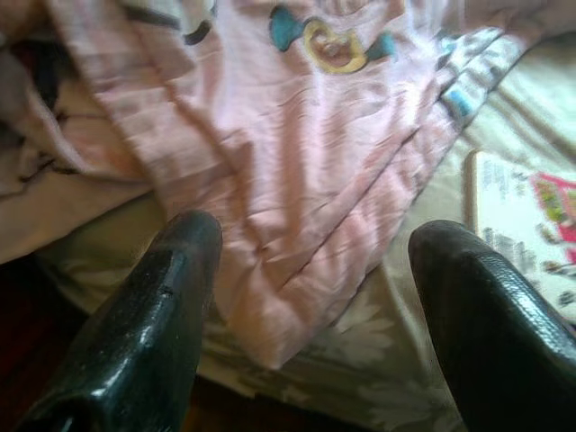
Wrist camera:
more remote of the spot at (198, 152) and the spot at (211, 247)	spot at (198, 152)
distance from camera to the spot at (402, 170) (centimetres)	31
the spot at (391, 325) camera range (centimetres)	28
